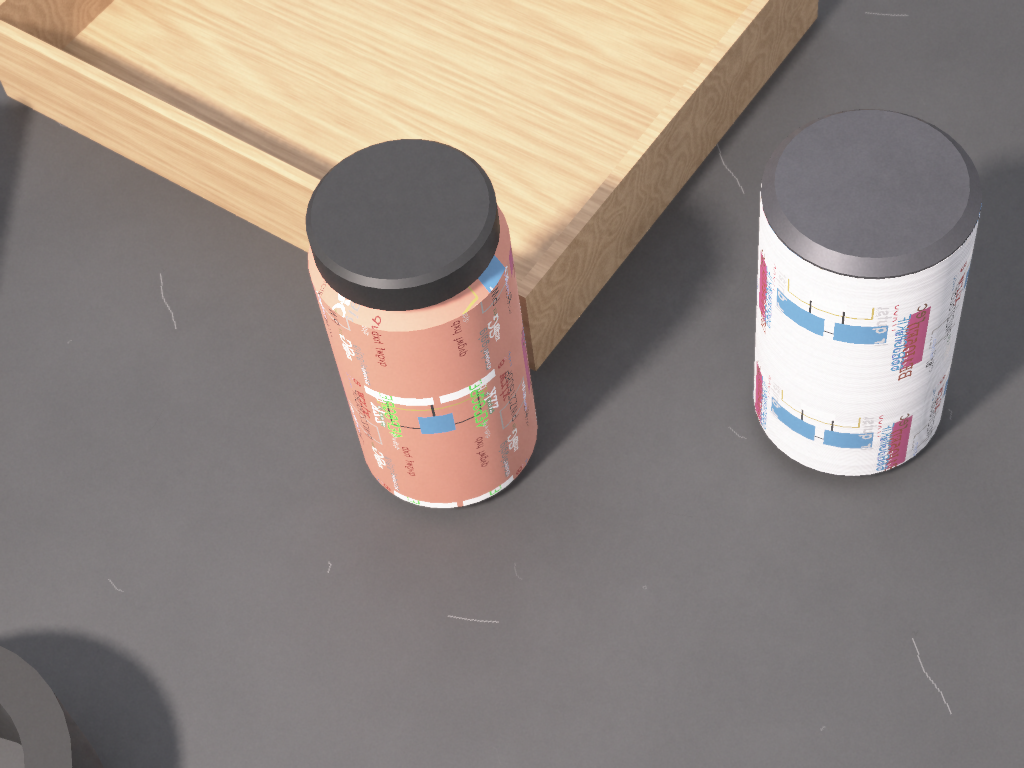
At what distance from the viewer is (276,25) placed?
0.781 metres

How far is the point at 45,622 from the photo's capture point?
634 millimetres

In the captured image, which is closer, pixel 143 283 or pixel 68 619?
pixel 68 619

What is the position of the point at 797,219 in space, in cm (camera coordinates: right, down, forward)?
(8.5, -4.9, 54.8)

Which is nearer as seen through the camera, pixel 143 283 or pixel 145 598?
pixel 145 598

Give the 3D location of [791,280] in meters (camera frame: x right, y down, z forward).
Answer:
(0.085, -0.031, 0.558)

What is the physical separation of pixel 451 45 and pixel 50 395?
221mm

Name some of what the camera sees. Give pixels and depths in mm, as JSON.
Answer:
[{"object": "can", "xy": [860, 287], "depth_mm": 543}]

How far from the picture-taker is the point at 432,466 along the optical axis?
61.5 centimetres

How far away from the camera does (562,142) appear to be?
730mm

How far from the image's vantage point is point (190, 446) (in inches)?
26.34

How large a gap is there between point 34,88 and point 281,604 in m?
0.261

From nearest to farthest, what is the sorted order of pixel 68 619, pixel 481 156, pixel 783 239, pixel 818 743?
1. pixel 783 239
2. pixel 818 743
3. pixel 68 619
4. pixel 481 156

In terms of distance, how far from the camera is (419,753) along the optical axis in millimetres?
594

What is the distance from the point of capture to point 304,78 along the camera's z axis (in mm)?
762

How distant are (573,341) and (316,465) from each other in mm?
105

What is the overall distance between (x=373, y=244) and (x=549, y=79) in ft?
0.750

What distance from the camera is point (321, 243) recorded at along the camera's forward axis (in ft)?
1.792
